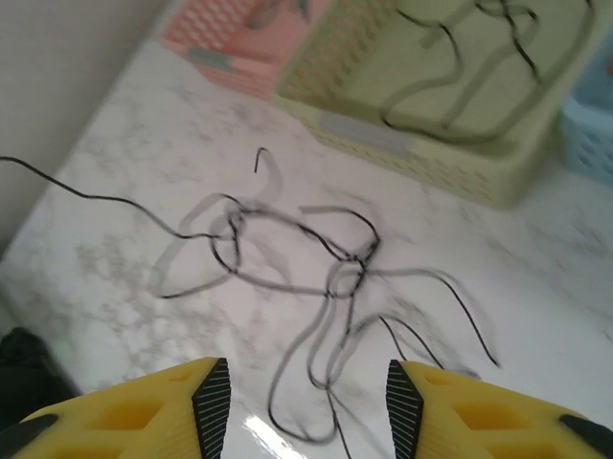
How far should the hand move laterally to line up with the pale green basket seen at (337, 80)? A rough figure will do.
Right by 3 centimetres
Is the blue basket seen at (579, 107) left or right of the robot hand?
Right
How far do you have to raise or lower the gripper, in its own frame, to point straight at the pale green basket seen at (337, 80)? A rough figure will do.
Up by 5 centimetres
How much further along its pointing direction must the tool tip go to reach the level of the blue basket seen at (579, 107)? A rough figure will do.
15 centimetres
Robot, how far up or down in your own frame do you need to shift to line up with the blue basket seen at (579, 107)? A rough figure will do.
Up by 4 centimetres
Please estimate how far the pale green basket seen at (337, 80) lies ahead of the gripper tips along its pointing axis. A rough figure will do.
33 centimetres
